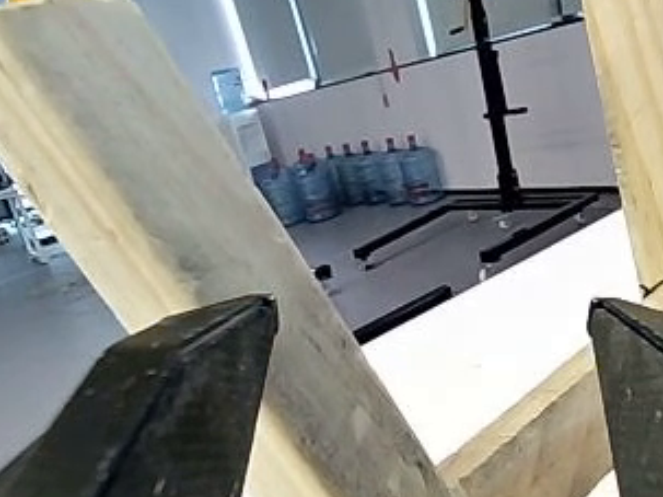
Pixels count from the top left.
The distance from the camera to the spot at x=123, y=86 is 0.10 metres.
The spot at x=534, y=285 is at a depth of 0.56 metres.
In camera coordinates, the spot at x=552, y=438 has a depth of 0.14 metres.
